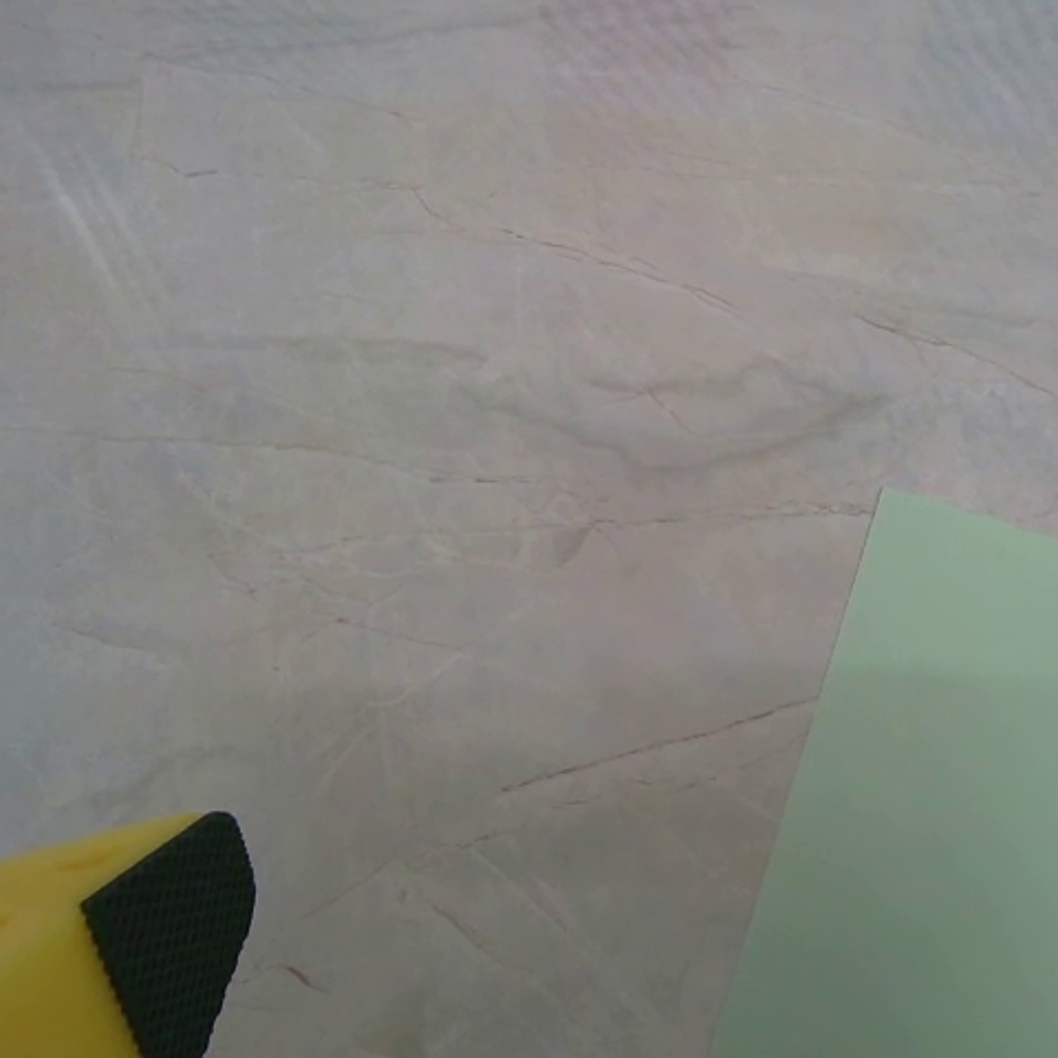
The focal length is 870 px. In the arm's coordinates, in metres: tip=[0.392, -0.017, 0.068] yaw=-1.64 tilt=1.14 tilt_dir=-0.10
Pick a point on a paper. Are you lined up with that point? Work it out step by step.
Paper: at (1028, 684)
Where the gripper would land if it went straight down: (647, 971)
Gap right in the picture ~ 0.072 m
Gap up in the picture ~ 0.049 m
Picture right, in the arm's axes = (cos(yaw), sin(yaw)) = (cos(-1.64), sin(-1.64)) = (-0.069, -0.998)
Picture up, in the arm's axes = (-sin(yaw), cos(yaw)) = (0.998, -0.069)
Move = gap right * picture right + gap up * picture up = 0.072 * (-0.069, -0.998) + 0.049 * (0.998, -0.069) = (0.044, -0.075) m
New position = tip + move = (0.392, -0.017) + (0.044, -0.075) = (0.436, -0.092) m
Length of the move = sqrt(0.044**2 + (-0.075)**2) = 0.087 m
Lined up (within 0.02 m)? 0.087 >= 0.02, so no
